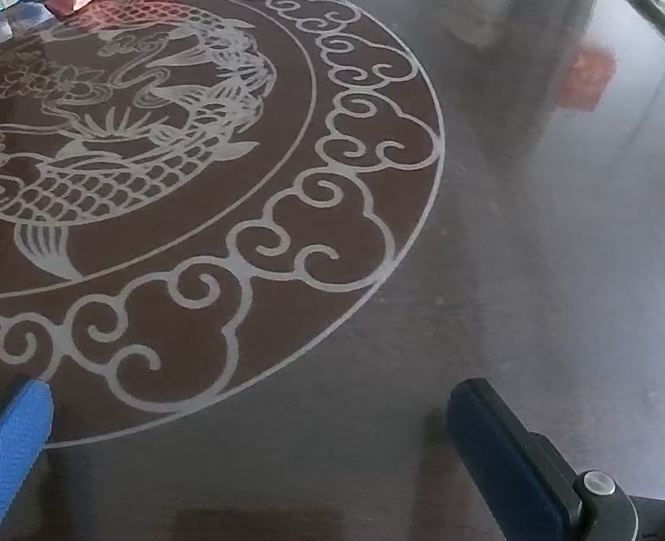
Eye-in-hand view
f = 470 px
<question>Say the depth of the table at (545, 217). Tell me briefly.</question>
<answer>Looks like 17.0 cm.</answer>
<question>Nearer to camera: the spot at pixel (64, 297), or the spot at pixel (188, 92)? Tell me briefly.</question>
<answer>It's the spot at pixel (64, 297).</answer>
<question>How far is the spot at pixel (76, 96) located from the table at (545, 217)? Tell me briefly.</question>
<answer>The distance is about 20.5 cm.</answer>
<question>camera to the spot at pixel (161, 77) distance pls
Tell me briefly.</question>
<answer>About 19.1 cm.</answer>
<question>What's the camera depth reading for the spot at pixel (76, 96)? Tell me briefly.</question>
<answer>17.9 cm.</answer>
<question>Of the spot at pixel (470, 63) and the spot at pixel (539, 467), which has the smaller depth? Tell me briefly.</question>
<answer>It looks like the spot at pixel (539, 467) is nearer.</answer>
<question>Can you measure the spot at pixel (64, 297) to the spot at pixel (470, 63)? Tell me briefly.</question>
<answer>Looks like 22.0 cm.</answer>
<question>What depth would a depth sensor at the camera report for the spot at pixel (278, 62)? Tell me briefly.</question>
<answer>It's 20.5 cm away.</answer>
